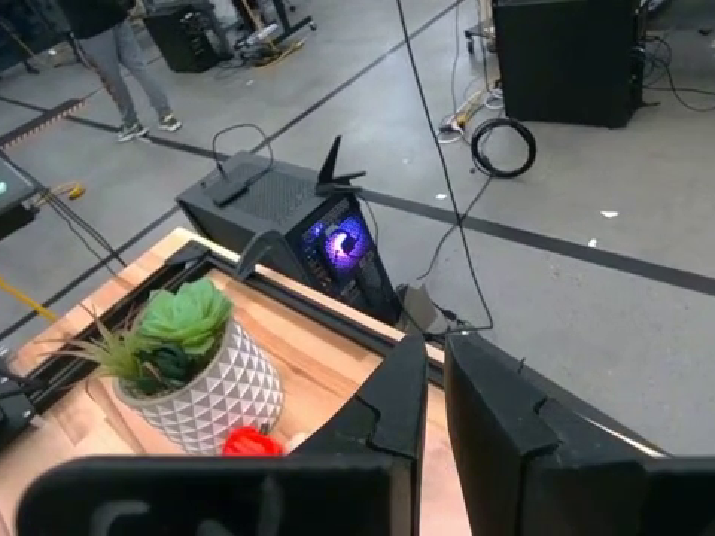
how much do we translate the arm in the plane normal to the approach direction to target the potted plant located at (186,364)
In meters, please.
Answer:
Left by 0.202 m, down by 0.183 m
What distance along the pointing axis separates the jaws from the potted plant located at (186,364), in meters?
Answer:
0.295 m
